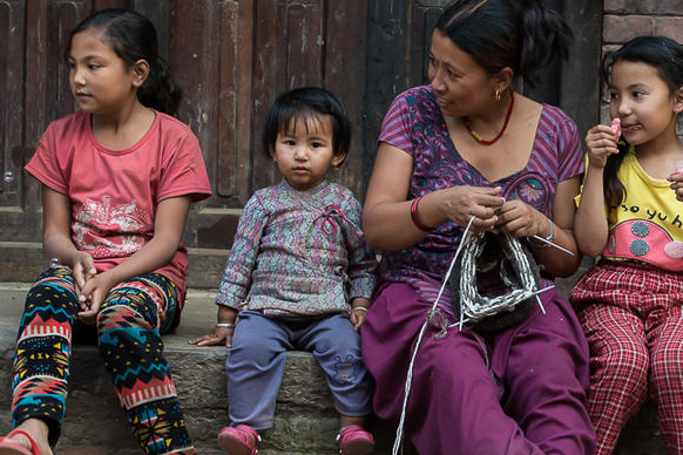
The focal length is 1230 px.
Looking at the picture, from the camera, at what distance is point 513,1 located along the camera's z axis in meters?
3.60

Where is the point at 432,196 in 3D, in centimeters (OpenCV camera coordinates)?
(25, -9, 342)

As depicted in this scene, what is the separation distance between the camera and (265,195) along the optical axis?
382 cm

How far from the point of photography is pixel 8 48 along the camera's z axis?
16.3ft

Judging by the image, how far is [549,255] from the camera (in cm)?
360

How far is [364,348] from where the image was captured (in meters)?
3.54

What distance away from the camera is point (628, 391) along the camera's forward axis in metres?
3.45

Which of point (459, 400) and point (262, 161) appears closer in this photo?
point (459, 400)

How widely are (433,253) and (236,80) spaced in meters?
1.67

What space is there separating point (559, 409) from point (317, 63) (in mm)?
2195

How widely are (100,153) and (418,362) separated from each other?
1225mm

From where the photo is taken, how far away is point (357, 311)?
370 cm

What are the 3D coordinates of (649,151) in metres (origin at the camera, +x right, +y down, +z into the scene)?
(0.93, -0.23, 3.81)

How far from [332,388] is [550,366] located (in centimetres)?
65

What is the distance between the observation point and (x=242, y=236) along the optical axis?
3743 mm

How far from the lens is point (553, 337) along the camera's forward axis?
3.40 meters

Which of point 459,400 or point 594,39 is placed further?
point 594,39

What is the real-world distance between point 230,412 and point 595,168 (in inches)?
49.7

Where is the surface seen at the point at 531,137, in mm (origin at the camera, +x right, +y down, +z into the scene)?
(558, -264, 3691)

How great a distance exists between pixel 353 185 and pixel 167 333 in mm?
1401

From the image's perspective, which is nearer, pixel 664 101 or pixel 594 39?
pixel 664 101
